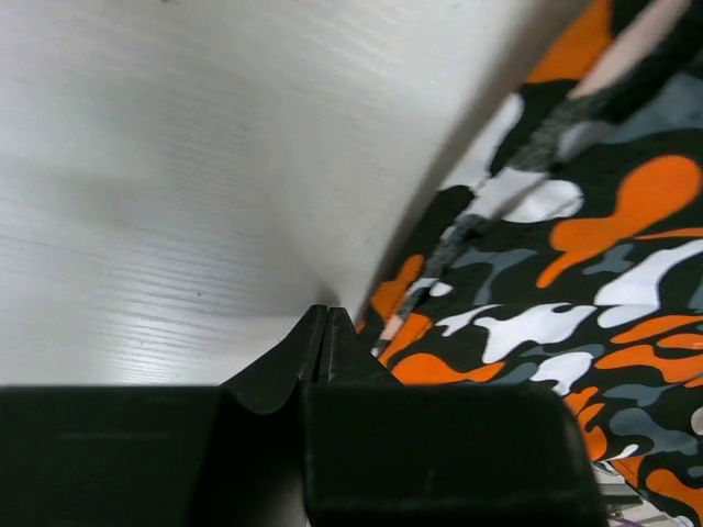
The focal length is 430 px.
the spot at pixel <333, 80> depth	8.3cm
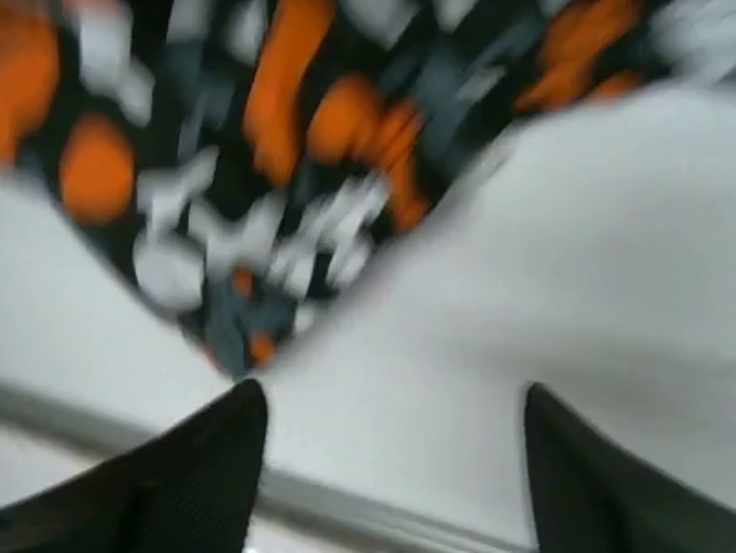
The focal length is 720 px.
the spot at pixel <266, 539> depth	33.5cm
